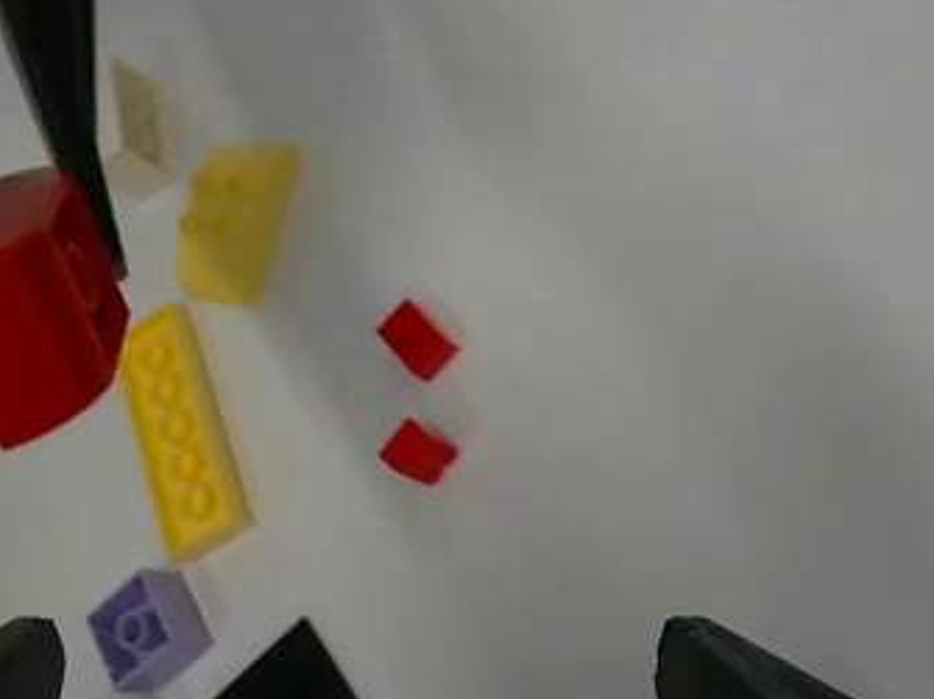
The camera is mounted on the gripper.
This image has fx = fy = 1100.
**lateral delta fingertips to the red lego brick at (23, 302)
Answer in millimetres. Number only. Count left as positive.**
+55

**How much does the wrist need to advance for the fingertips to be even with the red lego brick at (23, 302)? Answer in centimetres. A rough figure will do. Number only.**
6

